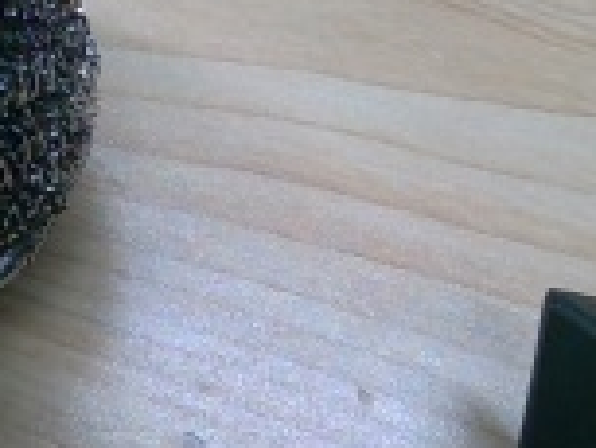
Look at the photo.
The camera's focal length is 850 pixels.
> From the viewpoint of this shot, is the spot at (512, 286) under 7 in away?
yes
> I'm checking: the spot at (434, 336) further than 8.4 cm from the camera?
yes
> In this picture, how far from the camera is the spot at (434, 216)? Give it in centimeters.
roughly 13 cm
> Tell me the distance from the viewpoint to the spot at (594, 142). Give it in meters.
roughly 0.14 m
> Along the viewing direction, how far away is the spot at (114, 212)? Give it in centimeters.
roughly 12 cm
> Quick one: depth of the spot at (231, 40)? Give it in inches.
roughly 6 in
